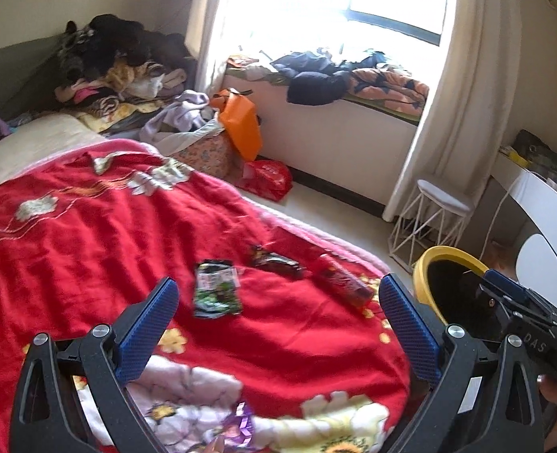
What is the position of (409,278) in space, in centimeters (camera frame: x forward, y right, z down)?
(109.9, 65.4, 26.9)

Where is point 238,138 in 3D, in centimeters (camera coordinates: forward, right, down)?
(141.1, -24.1, -52.8)

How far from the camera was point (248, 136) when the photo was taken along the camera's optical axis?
145.2 cm

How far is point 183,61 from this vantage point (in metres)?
1.404

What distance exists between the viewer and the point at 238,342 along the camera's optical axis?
0.226m

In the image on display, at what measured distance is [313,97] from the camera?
1.325 metres

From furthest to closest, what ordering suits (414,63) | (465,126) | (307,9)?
(307,9)
(414,63)
(465,126)

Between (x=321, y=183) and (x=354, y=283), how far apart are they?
139.5cm

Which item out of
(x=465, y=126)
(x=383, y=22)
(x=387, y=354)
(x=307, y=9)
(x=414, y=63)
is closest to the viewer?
(x=387, y=354)

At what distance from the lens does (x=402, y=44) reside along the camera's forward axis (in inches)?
56.10

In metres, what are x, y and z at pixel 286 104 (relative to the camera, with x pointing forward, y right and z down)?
(1.474, 0.052, -0.793)

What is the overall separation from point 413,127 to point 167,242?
1.380m

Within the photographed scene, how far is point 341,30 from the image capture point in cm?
158.9

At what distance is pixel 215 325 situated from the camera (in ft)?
0.765

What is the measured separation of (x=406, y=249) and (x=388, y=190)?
0.400 meters

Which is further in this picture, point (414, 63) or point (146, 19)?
point (146, 19)

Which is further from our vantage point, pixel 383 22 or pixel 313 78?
pixel 383 22

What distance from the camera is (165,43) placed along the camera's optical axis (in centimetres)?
126.9

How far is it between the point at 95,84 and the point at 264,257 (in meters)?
1.539

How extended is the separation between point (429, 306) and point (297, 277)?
0.257 meters

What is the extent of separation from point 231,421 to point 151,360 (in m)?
0.087

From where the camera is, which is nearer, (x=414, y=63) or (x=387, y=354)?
(x=387, y=354)

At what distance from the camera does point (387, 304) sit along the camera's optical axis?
102mm
